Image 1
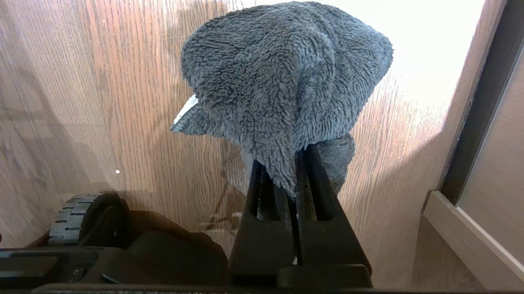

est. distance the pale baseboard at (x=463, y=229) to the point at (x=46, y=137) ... 839 mm.
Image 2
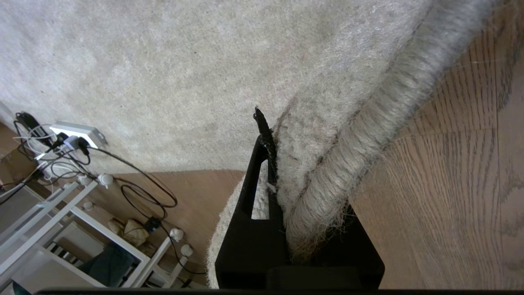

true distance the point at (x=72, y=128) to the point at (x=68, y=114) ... 46 mm.
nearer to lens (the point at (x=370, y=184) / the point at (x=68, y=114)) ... The point at (x=370, y=184).
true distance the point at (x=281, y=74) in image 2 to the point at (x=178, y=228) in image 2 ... 973 mm.
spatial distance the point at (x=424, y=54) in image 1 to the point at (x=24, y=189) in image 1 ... 824 mm.
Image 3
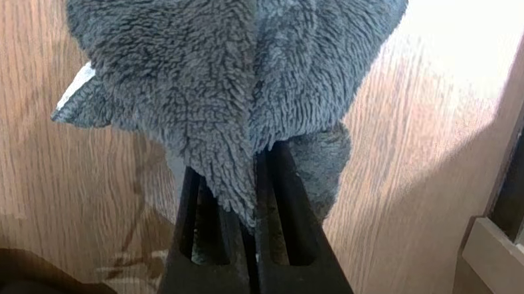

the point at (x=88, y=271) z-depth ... 556 mm.
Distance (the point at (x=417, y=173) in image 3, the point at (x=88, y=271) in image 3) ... 452 mm.
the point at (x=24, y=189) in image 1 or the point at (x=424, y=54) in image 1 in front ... The point at (x=424, y=54) in image 1.
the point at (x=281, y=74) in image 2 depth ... 381 mm.
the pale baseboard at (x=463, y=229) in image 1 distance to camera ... 531 mm.
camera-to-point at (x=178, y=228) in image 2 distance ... 1154 mm.
